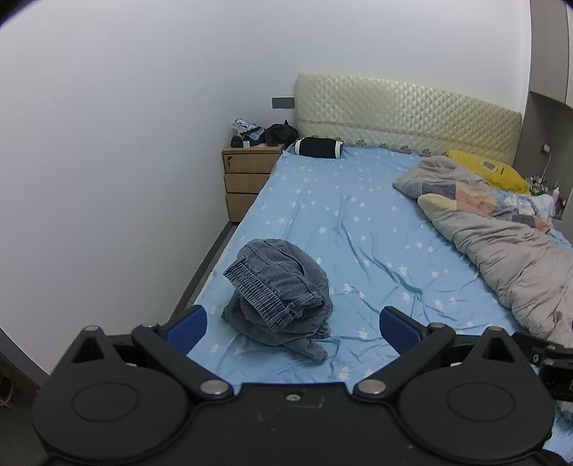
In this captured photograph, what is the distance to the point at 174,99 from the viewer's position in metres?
1.019

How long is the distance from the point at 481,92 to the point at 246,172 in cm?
179.8

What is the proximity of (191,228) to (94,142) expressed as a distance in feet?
2.666

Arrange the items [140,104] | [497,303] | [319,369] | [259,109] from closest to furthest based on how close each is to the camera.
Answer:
[319,369], [497,303], [140,104], [259,109]

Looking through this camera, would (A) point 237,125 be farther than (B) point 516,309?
Yes

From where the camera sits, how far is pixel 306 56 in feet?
4.903

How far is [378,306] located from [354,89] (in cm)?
147.9

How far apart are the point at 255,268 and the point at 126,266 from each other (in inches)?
28.26

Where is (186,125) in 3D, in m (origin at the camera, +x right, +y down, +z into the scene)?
(-0.547, -0.605, 1.172)

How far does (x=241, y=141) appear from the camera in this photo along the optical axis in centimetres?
164.6

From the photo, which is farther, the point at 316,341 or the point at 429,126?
the point at 429,126

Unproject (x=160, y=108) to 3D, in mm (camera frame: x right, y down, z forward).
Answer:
(-587, -597, 946)

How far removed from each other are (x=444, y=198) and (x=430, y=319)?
53.6 centimetres

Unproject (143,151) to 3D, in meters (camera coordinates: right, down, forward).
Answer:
(-0.621, -0.384, 0.917)

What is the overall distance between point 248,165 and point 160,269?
2.881 ft

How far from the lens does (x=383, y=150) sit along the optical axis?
65.49 inches

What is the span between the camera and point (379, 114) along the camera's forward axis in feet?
5.174

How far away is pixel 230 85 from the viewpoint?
151.5 centimetres

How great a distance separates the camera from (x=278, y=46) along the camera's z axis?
1.476 m

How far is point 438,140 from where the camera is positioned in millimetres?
1557

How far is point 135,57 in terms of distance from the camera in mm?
687

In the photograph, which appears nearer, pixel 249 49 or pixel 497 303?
pixel 497 303

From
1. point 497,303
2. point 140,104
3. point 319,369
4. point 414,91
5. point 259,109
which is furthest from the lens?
point 259,109
